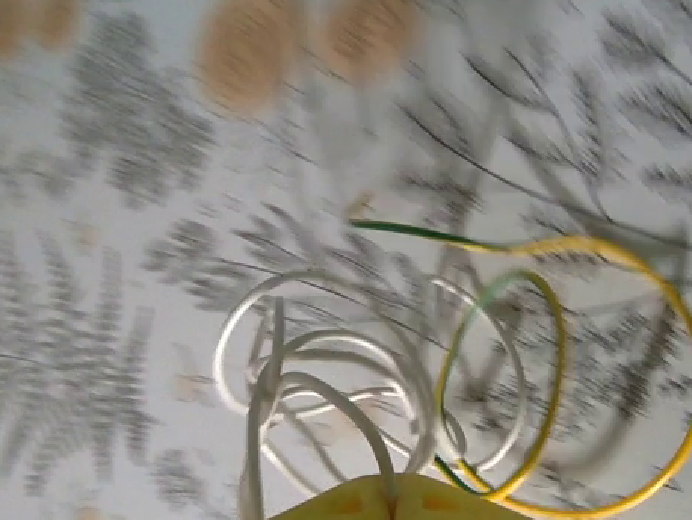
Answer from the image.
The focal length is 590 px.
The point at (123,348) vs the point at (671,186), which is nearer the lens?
The point at (671,186), I think.
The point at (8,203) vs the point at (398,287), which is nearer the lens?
The point at (398,287), I think.
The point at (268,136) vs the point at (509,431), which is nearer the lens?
The point at (509,431), I think.
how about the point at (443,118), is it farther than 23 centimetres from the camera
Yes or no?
no
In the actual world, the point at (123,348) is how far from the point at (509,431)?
Best guess: 13.3 centimetres.
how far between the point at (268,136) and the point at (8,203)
13.9 centimetres or so.
